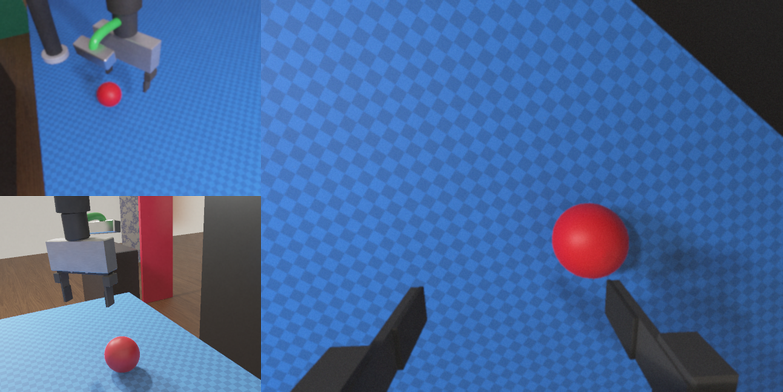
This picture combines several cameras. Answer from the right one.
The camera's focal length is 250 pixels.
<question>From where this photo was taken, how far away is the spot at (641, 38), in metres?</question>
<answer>about 0.227 m</answer>
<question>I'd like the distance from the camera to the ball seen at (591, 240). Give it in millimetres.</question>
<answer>about 193 mm</answer>
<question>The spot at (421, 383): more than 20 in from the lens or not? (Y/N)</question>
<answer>N</answer>
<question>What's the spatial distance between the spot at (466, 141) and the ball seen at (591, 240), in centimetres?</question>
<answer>about 14.1 cm</answer>
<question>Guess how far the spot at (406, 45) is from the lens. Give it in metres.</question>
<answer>about 0.212 m</answer>
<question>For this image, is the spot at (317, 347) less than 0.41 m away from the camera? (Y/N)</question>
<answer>Y</answer>
